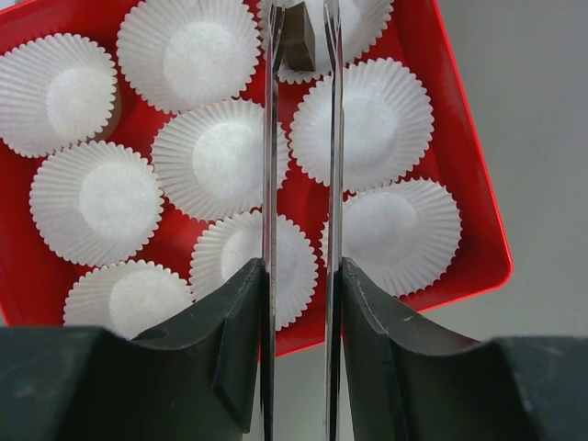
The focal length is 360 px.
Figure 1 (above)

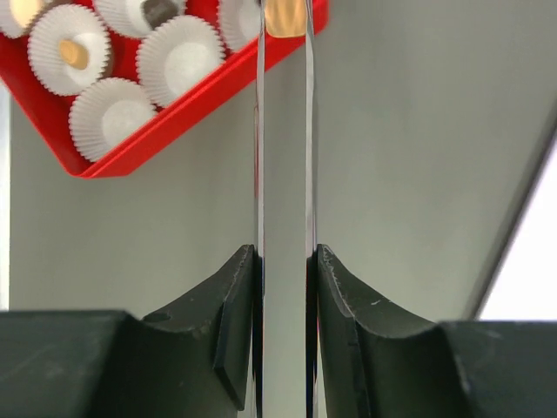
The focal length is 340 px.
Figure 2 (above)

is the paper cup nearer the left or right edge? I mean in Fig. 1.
left
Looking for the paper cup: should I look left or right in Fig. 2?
left
